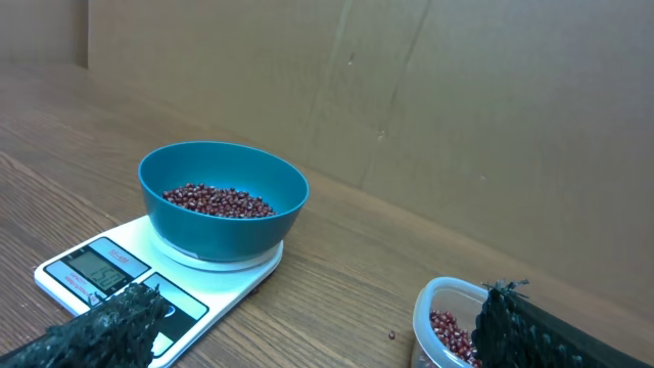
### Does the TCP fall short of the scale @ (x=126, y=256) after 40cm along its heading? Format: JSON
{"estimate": false}

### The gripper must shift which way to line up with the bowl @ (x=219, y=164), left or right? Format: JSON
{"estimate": "left"}

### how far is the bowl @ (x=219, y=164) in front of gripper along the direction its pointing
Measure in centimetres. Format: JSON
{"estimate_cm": 31.0}

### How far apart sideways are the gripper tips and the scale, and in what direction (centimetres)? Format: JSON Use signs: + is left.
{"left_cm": 19.1}

